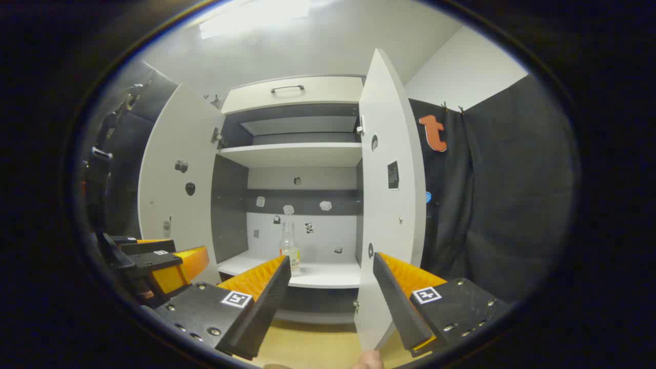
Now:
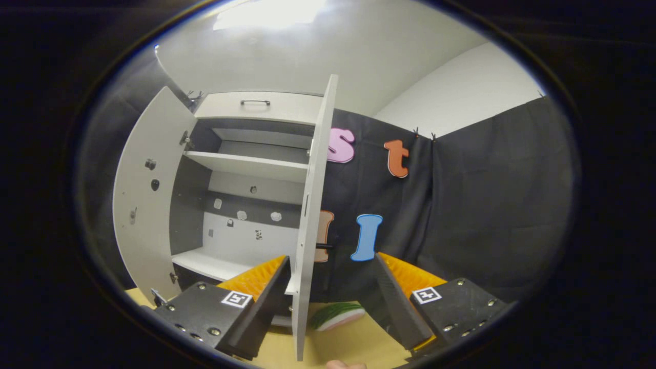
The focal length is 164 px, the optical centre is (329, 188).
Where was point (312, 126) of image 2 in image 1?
[355, 104]
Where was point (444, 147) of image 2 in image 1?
[473, 119]
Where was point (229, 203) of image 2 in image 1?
[273, 199]
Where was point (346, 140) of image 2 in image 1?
hidden
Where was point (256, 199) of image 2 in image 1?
[301, 190]
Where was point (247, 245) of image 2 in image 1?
[298, 241]
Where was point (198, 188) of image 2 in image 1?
[236, 188]
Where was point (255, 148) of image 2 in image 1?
[291, 138]
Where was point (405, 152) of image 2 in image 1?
[440, 127]
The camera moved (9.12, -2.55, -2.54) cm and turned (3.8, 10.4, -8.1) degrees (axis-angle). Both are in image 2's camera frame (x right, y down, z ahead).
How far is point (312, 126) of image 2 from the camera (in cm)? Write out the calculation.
Same point in image 1: (355, 104)
Lens distortion: too large to triangulate
Estimated depth ≈ 49.6 cm
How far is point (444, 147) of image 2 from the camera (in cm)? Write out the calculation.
Same point in image 1: (473, 119)
Lens distortion: too large to triangulate
Estimated depth ≈ 85.8 cm
